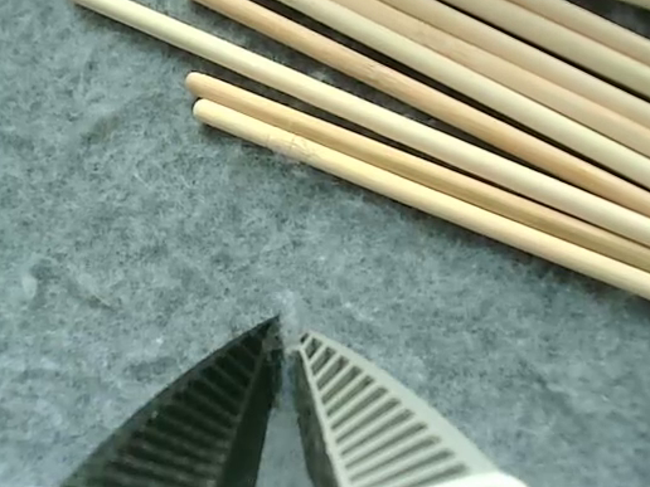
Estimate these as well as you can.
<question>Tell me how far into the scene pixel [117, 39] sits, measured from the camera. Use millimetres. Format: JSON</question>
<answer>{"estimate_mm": 146}</answer>
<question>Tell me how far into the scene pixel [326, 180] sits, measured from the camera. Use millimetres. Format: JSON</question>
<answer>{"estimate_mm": 139}</answer>
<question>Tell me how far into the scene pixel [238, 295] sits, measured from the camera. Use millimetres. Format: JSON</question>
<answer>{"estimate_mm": 138}</answer>
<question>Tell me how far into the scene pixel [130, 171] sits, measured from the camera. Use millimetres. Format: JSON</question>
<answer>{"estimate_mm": 143}</answer>
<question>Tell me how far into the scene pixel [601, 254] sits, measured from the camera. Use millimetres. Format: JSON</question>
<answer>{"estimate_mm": 129}</answer>
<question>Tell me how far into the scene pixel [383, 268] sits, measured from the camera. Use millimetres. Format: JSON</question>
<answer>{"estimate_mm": 136}</answer>
